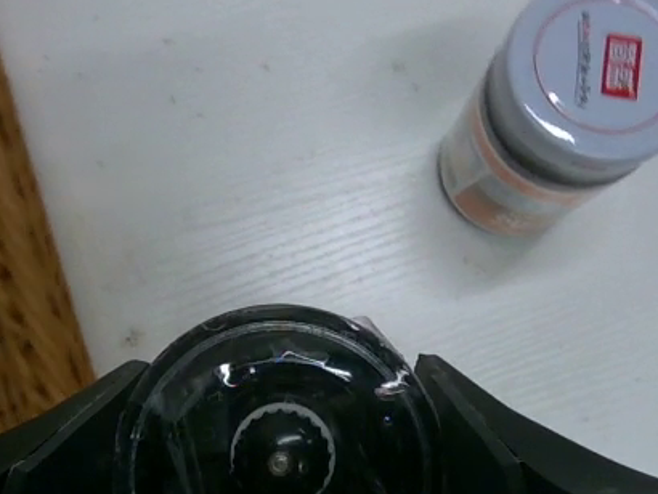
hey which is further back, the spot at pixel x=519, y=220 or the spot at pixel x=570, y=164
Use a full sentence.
Of the spot at pixel x=519, y=220 and the spot at pixel x=570, y=164, the camera is farther from the spot at pixel x=519, y=220.
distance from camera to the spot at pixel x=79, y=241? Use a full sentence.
Looking through the camera, the spot at pixel x=79, y=241 is about 272 millimeters away.
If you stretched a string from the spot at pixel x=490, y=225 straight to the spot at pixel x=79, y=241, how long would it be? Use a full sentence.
The actual distance between the spot at pixel x=490, y=225 and the spot at pixel x=79, y=241 is close to 176 millimeters.
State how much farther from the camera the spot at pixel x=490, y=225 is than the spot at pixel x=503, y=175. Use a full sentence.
With the spot at pixel x=503, y=175 set to zero depth, the spot at pixel x=490, y=225 sits at 42 millimeters.
